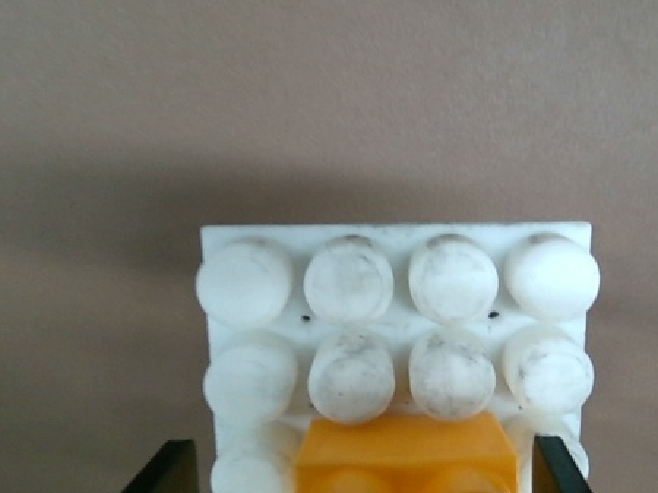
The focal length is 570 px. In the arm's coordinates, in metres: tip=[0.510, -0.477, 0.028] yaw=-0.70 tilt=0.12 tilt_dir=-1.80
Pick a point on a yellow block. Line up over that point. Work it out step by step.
Yellow block: pixel (407, 492)
Spot straight below the gripper: (368, 448)
Offset right in the picture ~ 0.011 m
Offset up in the picture ~ -0.005 m
Picture right, in the arm's axes = (cos(yaw), sin(yaw)) = (cos(-0.70), sin(-0.70)) = (0.765, -0.644)
Picture up, in the arm's axes = (-sin(yaw), cos(yaw)) = (0.644, 0.765)
Move = offset right * picture right + offset up * picture up = 0.011 * (0.765, -0.644) + (-0.005) * (0.644, 0.765) = (0.005, -0.011) m
Target = tip + move = (0.510, -0.477) + (0.005, -0.011) = (0.515, -0.488) m
Distance to move = sqrt(0.005**2 + (-0.011)**2) = 0.012 m
Already lined up (within 0.02 m)? 0.012 < 0.02, so yes
